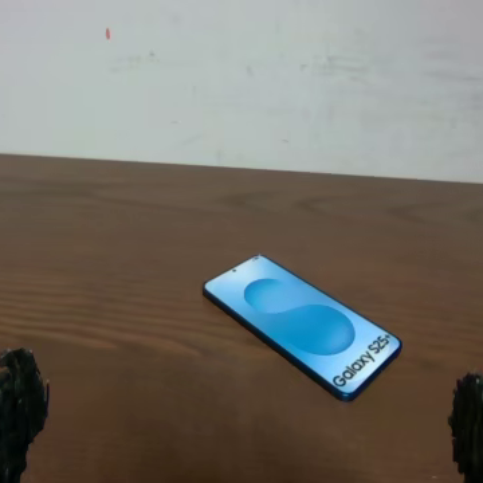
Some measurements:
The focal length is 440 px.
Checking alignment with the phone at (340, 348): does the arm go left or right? Right
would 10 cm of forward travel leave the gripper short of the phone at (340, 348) Yes
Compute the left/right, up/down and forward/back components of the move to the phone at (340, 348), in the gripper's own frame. 6.8 cm right, 14.2 cm down, 18.7 cm forward
